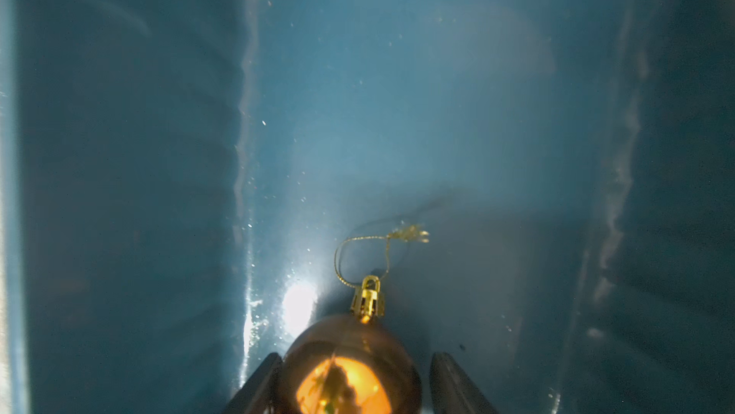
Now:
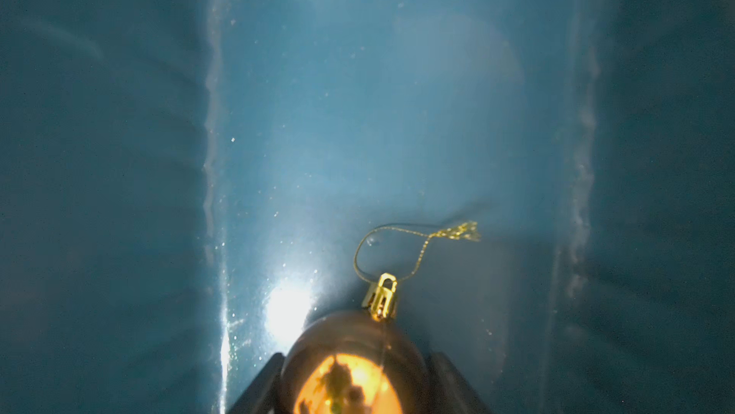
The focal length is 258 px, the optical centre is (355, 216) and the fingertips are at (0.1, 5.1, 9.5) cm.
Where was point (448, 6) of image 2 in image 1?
[492, 1]
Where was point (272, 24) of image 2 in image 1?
[309, 7]
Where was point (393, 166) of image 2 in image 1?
[423, 157]
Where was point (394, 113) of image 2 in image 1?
[428, 105]
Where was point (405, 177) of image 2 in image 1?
[435, 169]
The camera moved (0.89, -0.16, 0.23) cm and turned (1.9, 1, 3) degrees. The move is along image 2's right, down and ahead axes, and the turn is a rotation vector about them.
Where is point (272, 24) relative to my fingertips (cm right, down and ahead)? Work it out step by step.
Match in image 1: (309, 7)
Lens distortion: small
With the camera's turn undone = (309, 7) rotated by (-1.9, -1, -3) degrees = (295, 23)
Disparity in x = 295 - 272 = 23 px
Pixels from centre = 295 - 355 = -60 px
Depth = (focal length * move right - pixels from centre * move ahead) / disparity = (258 * 0.89 - (-60) * 0.23) / 23 = (229.62 - (-13.8)) / 23 = 243.42 / 23 = 10.6 cm
Right of the camera: about -3.4 cm
Down from the camera: about -7.4 cm
Offset = (right, down, depth) - fingertips = (-3.4, -7.4, 10.6) - (0.1, 5.1, 9.5) = (-3.5, -12.5, 1.1) cm
Between the fingers? no
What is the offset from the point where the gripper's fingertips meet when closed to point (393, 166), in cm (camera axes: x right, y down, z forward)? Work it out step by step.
Match in image 1: (423, 157)
Lens distortion: small
With the camera's turn undone = (423, 157) rotated by (-1.9, -1, -3) degrees = (415, 163)
Disparity in x = 415 - 393 = 22 px
Pixels from centre = 415 - 355 = 60 px
Depth = (focal length * move right - pixels from centre * move ahead) / disparity = (258 * 0.89 - 60 * 0.23) / 22 = (229.62 - 13.8) / 22 = 215.82 / 22 = 9.8 cm
Right of the camera = (x - centre x) * depth / focal length = (393 - 355) * 9.8 / 258 = 1.4 cm
Down from the camera = (y - centre y) * depth / focal length = (166 - 216) * 9.8 / 258 = -1.9 cm
Offset = (right, down, depth) - fingertips = (1.4, -1.9, 9.8) - (0.1, 5.1, 9.5) = (1.3, -7.0, 0.3) cm
Between the fingers? no
